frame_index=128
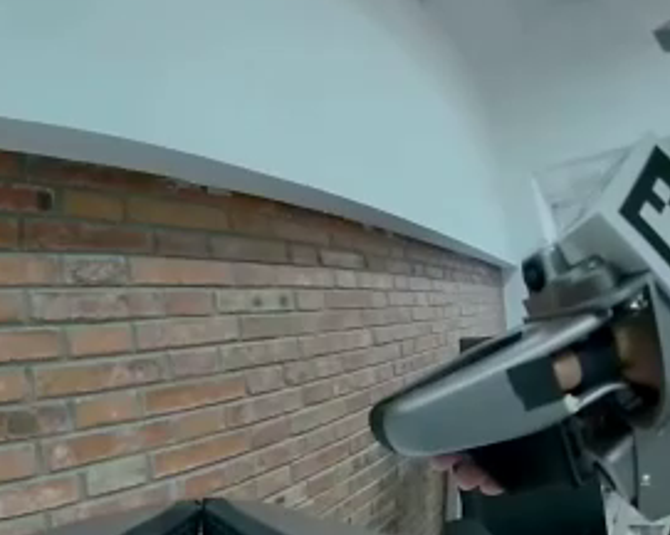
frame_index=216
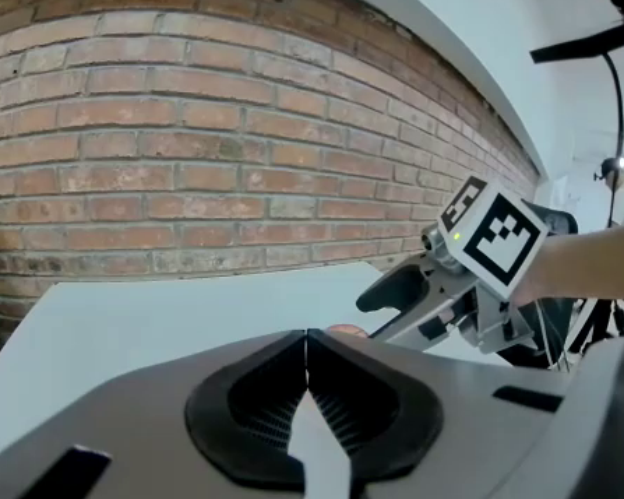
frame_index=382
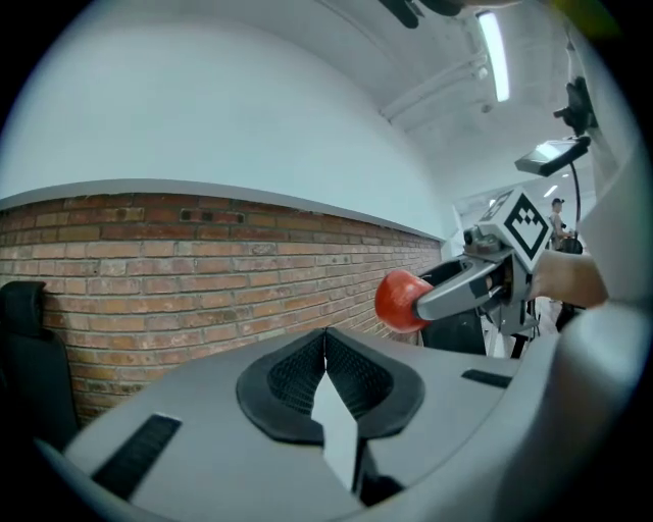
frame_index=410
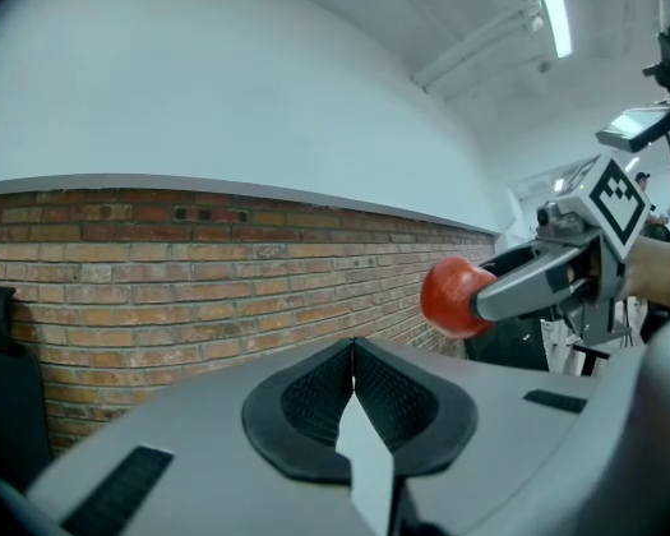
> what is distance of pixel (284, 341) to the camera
Roughly 0.626 m.
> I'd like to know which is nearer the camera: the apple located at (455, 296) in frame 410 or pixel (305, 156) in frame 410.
The apple located at (455, 296) in frame 410 is closer to the camera.
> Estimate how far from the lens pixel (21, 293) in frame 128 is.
0.406 m or so.
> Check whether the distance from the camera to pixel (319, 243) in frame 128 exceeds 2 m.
No.
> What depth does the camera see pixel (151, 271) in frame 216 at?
0.377 m, roughly.
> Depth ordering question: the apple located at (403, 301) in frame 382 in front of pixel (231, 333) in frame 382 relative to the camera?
Yes.
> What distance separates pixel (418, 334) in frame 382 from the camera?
1.410 m from the camera.
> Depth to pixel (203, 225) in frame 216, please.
Approximately 0.395 m.
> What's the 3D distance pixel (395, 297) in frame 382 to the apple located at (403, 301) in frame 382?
approx 0.010 m
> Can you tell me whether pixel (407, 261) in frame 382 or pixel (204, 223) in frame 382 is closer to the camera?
Closer: pixel (204, 223) in frame 382
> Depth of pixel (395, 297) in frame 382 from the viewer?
Roughly 0.152 m.
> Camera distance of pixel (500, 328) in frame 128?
The depth is 2.760 m.
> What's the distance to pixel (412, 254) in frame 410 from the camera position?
Around 1.046 m.
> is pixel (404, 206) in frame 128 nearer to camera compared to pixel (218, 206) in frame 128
No.
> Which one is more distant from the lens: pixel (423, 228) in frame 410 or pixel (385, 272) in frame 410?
Pixel (423, 228) in frame 410 sits farther back.
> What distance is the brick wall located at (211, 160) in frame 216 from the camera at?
0.353 m, roughly.
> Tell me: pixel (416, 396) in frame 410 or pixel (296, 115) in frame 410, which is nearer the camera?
Looks like pixel (416, 396) in frame 410.
